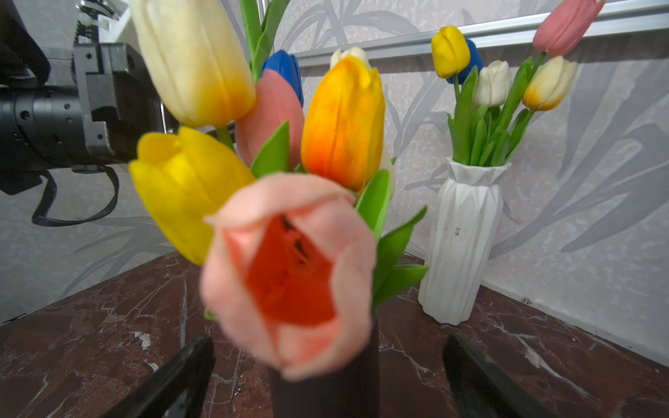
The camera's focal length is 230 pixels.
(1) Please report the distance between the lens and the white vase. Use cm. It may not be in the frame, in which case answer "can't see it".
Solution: 31.7 centimeters
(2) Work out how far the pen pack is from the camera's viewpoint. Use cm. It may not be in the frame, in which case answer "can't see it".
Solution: can't see it
